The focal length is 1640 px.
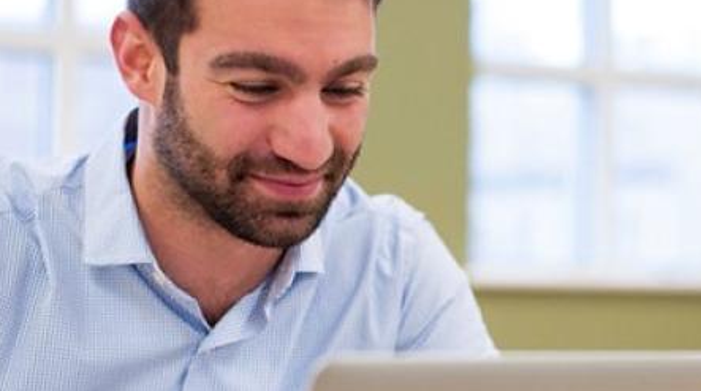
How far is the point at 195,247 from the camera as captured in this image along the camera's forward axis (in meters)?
1.65

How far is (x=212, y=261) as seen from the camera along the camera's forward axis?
5.41 ft

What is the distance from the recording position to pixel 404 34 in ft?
13.8

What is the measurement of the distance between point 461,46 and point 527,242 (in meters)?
0.69

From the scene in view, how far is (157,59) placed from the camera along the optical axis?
62.7 inches

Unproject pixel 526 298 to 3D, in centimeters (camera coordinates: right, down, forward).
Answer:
(47, 28, 439)

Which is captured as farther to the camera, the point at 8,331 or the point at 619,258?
the point at 619,258

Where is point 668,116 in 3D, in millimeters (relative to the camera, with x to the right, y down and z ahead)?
(951, -236, 4856)

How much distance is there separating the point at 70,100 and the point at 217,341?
2618mm

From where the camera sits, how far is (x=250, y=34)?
1483mm

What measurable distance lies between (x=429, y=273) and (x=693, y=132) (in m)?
3.26

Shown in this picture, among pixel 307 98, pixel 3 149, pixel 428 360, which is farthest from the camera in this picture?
pixel 3 149

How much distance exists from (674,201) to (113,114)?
1738mm

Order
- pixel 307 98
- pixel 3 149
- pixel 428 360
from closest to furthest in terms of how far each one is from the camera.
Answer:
pixel 428 360 → pixel 307 98 → pixel 3 149

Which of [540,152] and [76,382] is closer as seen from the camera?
[76,382]

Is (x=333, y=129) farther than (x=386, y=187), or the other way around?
(x=386, y=187)

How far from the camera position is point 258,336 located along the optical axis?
164cm

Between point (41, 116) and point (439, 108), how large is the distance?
1012 mm

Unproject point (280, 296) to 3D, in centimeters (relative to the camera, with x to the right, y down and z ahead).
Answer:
(-7, 10, 167)

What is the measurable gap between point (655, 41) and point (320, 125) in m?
3.48

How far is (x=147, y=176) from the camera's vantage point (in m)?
1.67

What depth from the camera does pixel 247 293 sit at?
166cm

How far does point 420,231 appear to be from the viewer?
5.97ft
